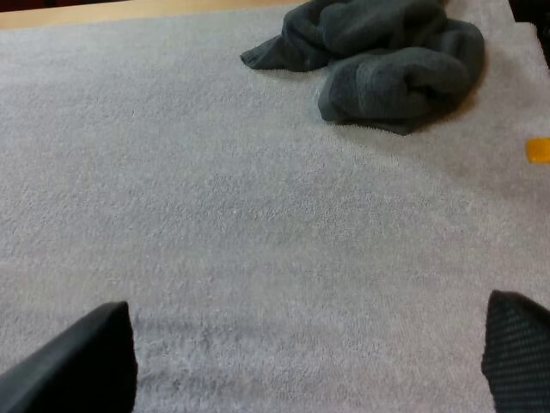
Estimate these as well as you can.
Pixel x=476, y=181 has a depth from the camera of 42.5 centimetres.
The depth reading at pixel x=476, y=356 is 33.0 centimetres.
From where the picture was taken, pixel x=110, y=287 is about 41.8 centimetres away.
